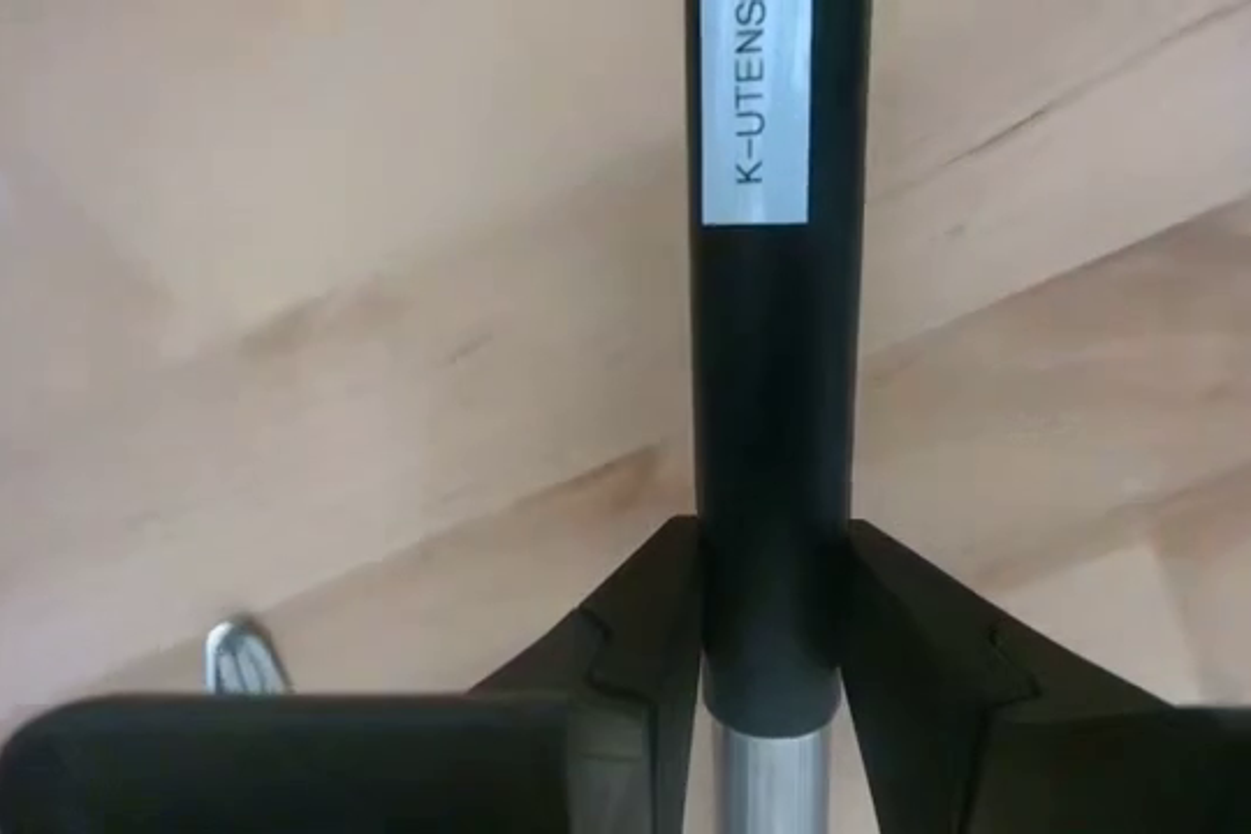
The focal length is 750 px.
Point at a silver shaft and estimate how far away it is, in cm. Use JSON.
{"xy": [770, 767], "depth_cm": 10.3}
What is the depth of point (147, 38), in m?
0.12
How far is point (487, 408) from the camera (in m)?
0.13
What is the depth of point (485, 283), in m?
0.13
